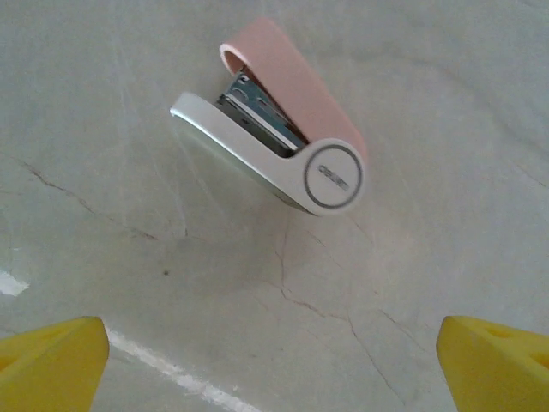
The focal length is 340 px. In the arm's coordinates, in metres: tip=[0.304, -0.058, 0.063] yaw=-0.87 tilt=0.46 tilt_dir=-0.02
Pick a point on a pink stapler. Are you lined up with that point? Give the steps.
Pink stapler: pixel (283, 129)
Going straight down, the gripper lands at: (237, 282)
Offset right in the picture ≈ 0.011 m
Offset up in the picture ≈ 0.058 m
Picture right, in the arm's axes = (cos(yaw), sin(yaw)) = (cos(-0.87), sin(-0.87)) = (0.645, -0.764)
Picture up, in the arm's axes = (-sin(yaw), cos(yaw)) = (0.764, 0.645)
Move = offset right × picture right + offset up × picture up = 0.011 × (0.645, -0.764) + 0.058 × (0.764, 0.645) = (0.051, 0.029) m
New position = tip + move = (0.304, -0.058) + (0.051, 0.029) = (0.355, -0.029) m
Length of the move = √(0.051² + 0.029²) = 0.059 m
Lined up (within 0.02 m)? 0.059 ≥ 0.02, so no
